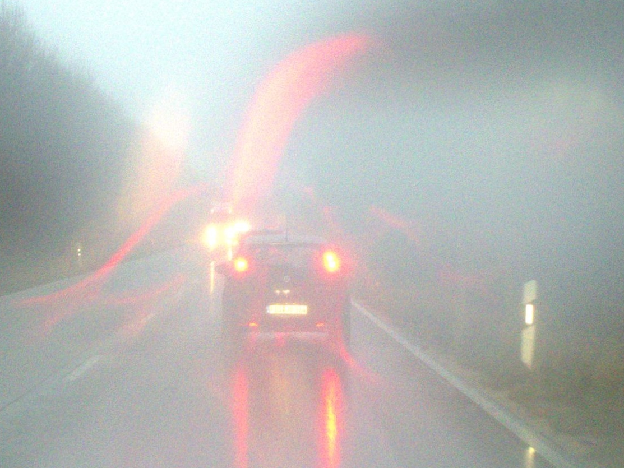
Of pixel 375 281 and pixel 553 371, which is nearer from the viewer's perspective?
pixel 553 371

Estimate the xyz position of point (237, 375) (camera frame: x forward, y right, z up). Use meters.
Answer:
(23.85, -0.92, -1.75)

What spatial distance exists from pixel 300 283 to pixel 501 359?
5.21 m

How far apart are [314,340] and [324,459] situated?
4.79ft

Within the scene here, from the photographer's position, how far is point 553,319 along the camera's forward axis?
1898 cm

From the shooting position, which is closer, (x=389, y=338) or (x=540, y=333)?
(x=540, y=333)

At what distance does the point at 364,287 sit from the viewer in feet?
78.5

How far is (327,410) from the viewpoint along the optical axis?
23787 millimetres

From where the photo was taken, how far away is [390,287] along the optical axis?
23885 millimetres

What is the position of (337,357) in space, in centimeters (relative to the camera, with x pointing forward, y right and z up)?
(2374, 32, -152)

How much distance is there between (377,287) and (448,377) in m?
4.89

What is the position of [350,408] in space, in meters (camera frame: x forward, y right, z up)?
(23.84, 0.48, -2.16)

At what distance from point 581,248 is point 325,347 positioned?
18.6 ft

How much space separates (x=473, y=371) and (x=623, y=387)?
1693 mm

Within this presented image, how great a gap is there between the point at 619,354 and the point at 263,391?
604 centimetres

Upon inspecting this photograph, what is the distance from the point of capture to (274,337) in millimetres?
23837

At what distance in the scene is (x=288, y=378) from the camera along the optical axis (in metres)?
23.8

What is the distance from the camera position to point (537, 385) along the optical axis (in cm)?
1890

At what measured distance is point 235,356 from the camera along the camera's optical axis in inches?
931

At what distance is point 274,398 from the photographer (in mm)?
23743

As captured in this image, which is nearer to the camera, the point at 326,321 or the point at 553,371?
the point at 553,371
